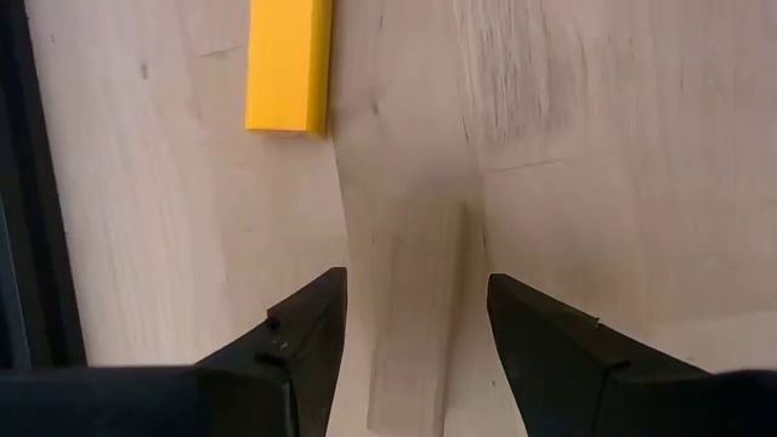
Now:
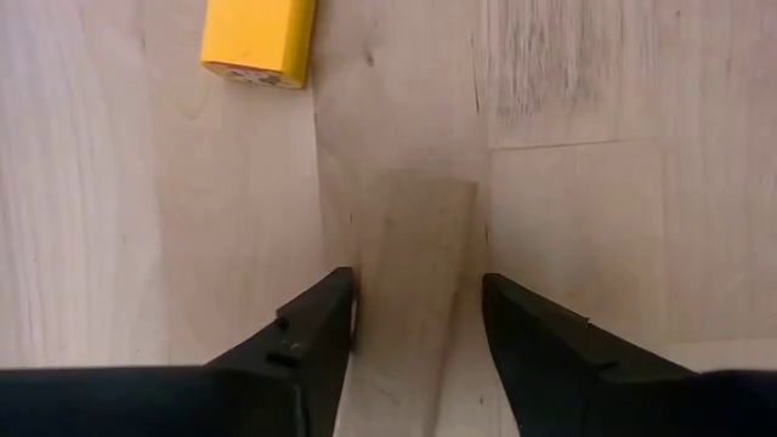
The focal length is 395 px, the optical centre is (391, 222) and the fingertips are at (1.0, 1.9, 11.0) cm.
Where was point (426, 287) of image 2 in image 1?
[432, 289]
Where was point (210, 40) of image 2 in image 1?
[251, 113]
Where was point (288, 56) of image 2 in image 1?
[310, 118]
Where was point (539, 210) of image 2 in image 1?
[526, 216]
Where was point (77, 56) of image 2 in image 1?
[153, 132]
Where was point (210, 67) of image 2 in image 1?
[253, 132]
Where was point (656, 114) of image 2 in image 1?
[620, 128]
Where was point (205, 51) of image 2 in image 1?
[248, 121]
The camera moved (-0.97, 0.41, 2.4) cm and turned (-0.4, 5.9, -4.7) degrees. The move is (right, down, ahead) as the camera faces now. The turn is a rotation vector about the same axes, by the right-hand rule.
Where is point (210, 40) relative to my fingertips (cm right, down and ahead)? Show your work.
Match in image 1: (251, 113)
Lens distortion: small
Corrected for the turn = (251, 113) rotated by (0.4, -5.9, 4.7) degrees = (213, 92)
Disparity in y = 92 - 40 = 52 px
Pixels from centre = 92 - 222 = -130 px
Depth = (focal length * move down - pixels from centre * move ahead) / disparity = (395 * 0.41 - (-130) * 2.4) / 52 = (161.95 - (-312)) / 52 = 473.95 / 52 = 9.1 cm
Right of the camera = (x - centre x) * depth / focal length = (210 - 391) * 9.1 / 395 = -4.2 cm
Down from the camera = (y - centre y) * depth / focal length = (40 - 222) * 9.1 / 395 = -4.2 cm
Offset = (right, down, depth) - fingertips = (-4.2, -4.2, 9.1) - (1.0, 1.9, 11.0) = (-5.2, -6.1, -1.9) cm
Is that point where the fingertips would close? no
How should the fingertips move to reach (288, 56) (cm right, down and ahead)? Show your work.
Match in image 1: (310, 118)
Lens distortion: small
Corrected for the turn = (310, 118) rotated by (0.4, -5.9, 4.7) degrees = (276, 104)
Disparity in y = 104 - 56 = 48 px
Pixels from centre = 104 - 222 = -118 px
Depth = (focal length * move down - pixels from centre * move ahead) / disparity = (395 * 0.41 - (-118) * 2.4) / 48 = (161.95 - (-283.2)) / 48 = 445.15 / 48 = 9.3 cm
Right of the camera = (x - centre x) * depth / focal length = (288 - 391) * 9.3 / 395 = -2.4 cm
Down from the camera = (y - centre y) * depth / focal length = (56 - 222) * 9.3 / 395 = -3.9 cm
Offset = (right, down, depth) - fingertips = (-2.4, -3.9, 9.3) - (1.0, 1.9, 11.0) = (-3.4, -5.8, -1.7) cm
Is that point where the fingertips would close? no
